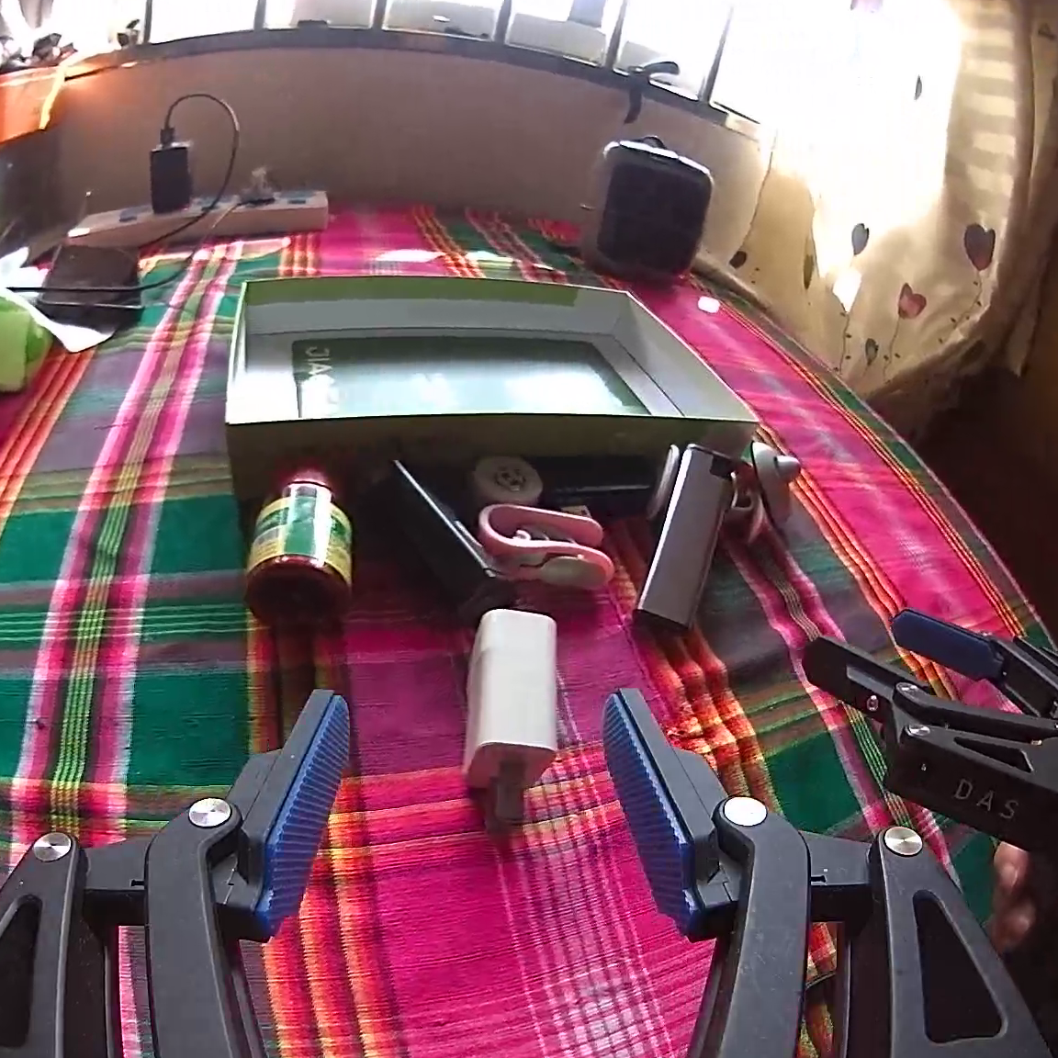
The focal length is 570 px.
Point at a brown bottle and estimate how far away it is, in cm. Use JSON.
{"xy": [298, 545], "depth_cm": 15.5}
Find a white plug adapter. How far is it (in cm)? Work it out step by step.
Position in the image: (511, 698)
Edges: (466, 717), (557, 722)
Size in the image = √((557 - 466)² + (722 - 717)²) = 91 px
True size ≈ 2.2 cm
Distance = focal length · true size / size in the image = 570 · 2.2 / 91 = 13.8 cm
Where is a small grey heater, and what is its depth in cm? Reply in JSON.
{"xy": [651, 207], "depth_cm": 42.8}
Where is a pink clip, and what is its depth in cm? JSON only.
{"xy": [548, 545], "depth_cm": 19.2}
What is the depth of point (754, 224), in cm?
58.9
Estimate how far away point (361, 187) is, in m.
0.55
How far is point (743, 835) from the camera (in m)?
0.07
